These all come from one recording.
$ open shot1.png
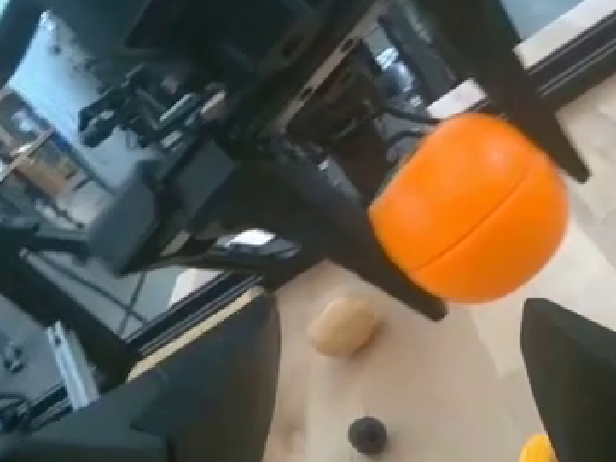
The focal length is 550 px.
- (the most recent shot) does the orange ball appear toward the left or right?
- right
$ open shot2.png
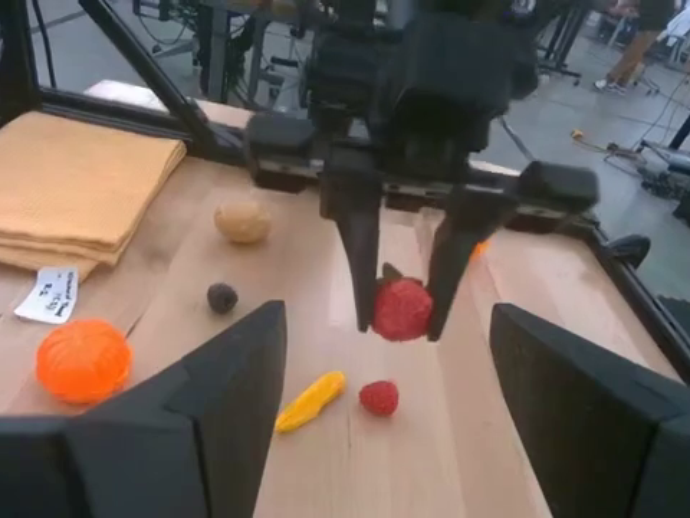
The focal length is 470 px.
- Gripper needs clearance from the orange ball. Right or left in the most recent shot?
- right
